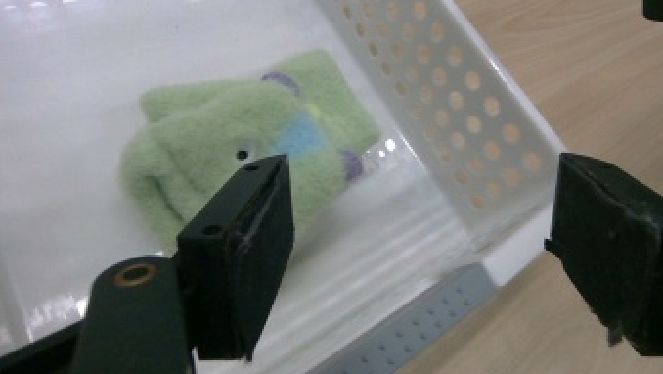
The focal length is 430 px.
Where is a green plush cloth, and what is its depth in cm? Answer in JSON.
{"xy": [221, 124], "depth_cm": 16.0}
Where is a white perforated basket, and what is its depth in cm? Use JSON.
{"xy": [128, 8], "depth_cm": 23.4}
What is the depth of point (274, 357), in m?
0.180
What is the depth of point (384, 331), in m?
0.121
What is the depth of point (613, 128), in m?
0.317
